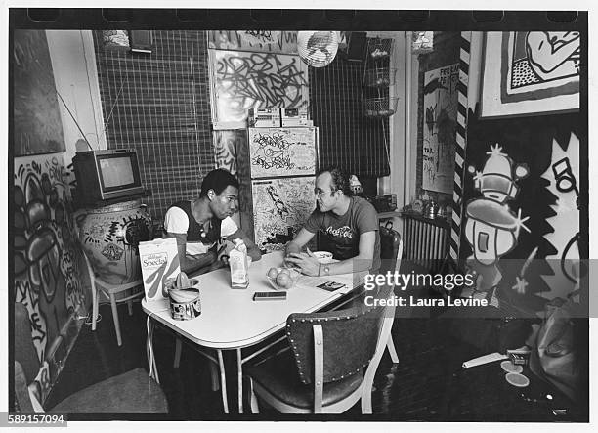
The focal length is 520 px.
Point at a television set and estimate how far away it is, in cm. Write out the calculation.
Pixel: (106, 176)
Edges: (76, 178), (139, 172)
Size in the image = √((139 - 76)² + (178 - 172)²) = 63 px
True size ≈ 38.5 cm
Depth = focal length · true size / size in the image = 520 · 38.5 / 63 = 317.8 cm
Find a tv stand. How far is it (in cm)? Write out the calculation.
Pixel: (110, 200)
Edges: (74, 205), (150, 194)
Size in the image = √((150 - 74)² + (205 - 194)²) = 77 px
True size ≈ 45.2 cm
Depth = focal length · true size / size in the image = 520 · 45.2 / 77 = 305.2 cm
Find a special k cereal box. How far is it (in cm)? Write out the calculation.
Pixel: (158, 266)
Edges: (152, 300), (162, 239)
Size in the image = √((162 - 152)² + (300 - 239)²) = 62 px
True size ≈ 27.5 cm
Depth = focal length · true size / size in the image = 520 · 27.5 / 62 = 230.6 cm
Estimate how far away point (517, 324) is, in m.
2.160
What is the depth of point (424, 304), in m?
2.067
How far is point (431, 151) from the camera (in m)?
3.353
